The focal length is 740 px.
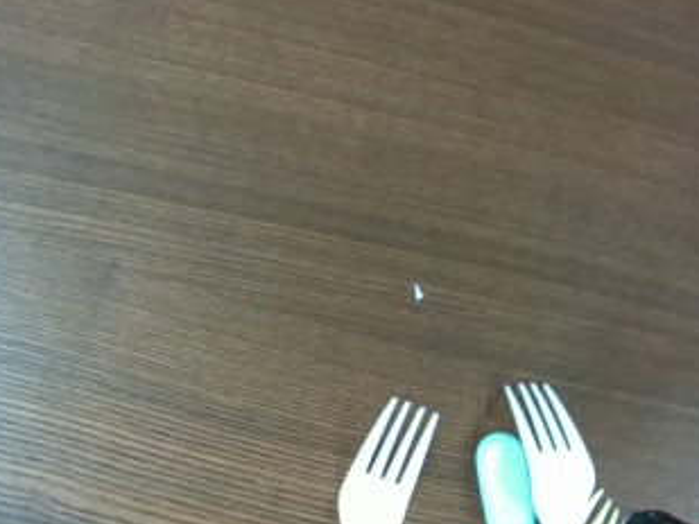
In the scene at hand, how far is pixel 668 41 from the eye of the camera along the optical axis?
0.411 m

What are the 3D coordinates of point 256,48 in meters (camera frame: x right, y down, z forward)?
(-0.045, -0.102, 0.351)

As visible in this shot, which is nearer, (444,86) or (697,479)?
(697,479)

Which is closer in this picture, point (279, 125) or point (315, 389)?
point (315, 389)

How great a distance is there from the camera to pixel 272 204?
1.065 feet

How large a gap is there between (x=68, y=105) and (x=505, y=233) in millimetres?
206

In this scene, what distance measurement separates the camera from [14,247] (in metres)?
0.291

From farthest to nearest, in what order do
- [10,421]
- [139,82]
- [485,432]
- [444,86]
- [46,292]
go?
[444,86] → [139,82] → [485,432] → [46,292] → [10,421]

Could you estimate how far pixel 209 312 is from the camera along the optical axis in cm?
30.0

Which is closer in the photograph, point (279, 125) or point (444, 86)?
point (279, 125)

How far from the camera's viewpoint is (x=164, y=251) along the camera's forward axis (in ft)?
1.002

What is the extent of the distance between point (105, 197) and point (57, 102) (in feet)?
0.169

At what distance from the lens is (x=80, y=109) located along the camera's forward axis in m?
0.319

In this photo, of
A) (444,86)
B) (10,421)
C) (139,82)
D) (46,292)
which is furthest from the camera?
(444,86)

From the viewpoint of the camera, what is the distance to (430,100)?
36.3 centimetres

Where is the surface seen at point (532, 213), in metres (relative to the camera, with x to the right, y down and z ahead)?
(0.084, -0.022, 0.353)

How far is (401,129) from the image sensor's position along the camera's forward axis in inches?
13.91

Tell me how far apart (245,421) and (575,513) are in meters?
0.134

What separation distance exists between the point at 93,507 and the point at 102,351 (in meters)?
0.060

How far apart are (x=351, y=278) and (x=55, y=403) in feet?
0.434

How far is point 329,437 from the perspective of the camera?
29.4 cm

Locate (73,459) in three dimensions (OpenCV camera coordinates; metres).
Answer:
(-0.105, 0.075, 0.267)

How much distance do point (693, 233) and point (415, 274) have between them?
5.66 inches
